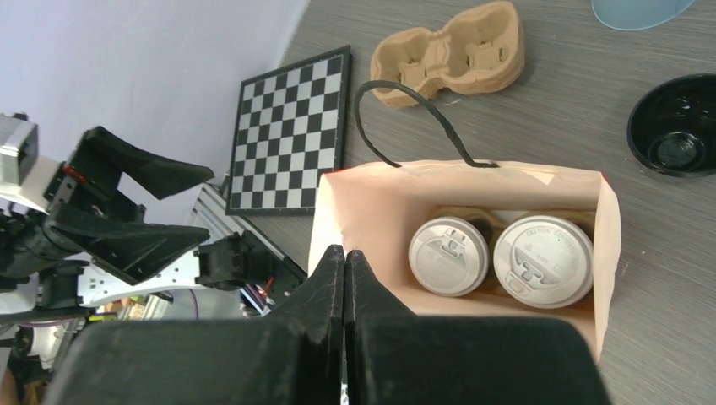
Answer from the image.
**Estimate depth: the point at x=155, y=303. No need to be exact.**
The estimated depth of the point at x=155, y=303 from the camera is 81 cm.

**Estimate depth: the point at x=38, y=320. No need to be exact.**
The estimated depth of the point at x=38, y=320 from the camera is 36 cm.

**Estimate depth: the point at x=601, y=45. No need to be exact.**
The estimated depth of the point at x=601, y=45 from the camera is 45 cm.

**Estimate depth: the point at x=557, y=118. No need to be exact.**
The estimated depth of the point at x=557, y=118 from the camera is 47 cm.

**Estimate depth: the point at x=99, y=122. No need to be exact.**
The estimated depth of the point at x=99, y=122 from the camera is 68 cm.

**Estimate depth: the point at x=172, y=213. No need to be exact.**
The estimated depth of the point at x=172, y=213 from the camera is 89 cm.

